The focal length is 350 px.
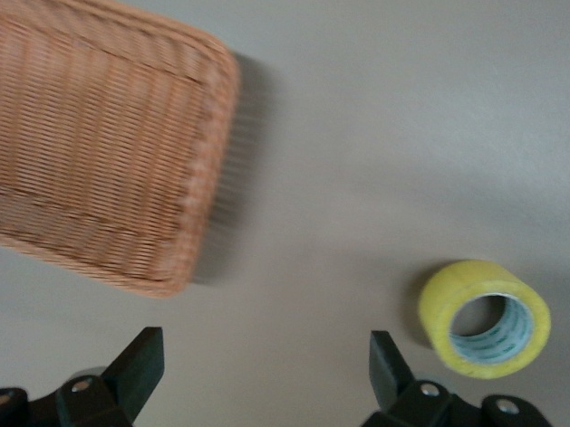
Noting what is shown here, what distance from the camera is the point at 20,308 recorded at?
1.415 ft

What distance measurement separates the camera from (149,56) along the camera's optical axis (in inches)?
12.88

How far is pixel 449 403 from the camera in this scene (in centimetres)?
9.8

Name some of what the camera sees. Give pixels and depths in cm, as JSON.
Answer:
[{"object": "brown wicker basket", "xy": [105, 168], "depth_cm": 37.4}]

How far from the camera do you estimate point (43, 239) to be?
13.93 inches

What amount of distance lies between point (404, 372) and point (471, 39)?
324mm

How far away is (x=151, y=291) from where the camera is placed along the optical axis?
13.38 inches

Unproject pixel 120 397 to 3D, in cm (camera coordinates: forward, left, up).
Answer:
(11.4, 5.4, -6.1)

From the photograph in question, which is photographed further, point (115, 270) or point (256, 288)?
point (256, 288)

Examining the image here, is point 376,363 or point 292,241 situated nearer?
point 376,363

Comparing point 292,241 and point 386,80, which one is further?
point 292,241

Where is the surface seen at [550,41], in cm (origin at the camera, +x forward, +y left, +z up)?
(31.5, -24.1, 15.6)

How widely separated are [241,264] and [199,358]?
5.37 inches

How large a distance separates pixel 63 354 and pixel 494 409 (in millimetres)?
500

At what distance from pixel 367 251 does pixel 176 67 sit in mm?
265

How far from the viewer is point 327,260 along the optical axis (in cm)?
38.2

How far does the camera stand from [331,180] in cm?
36.1

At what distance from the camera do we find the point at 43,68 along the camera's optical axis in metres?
0.355
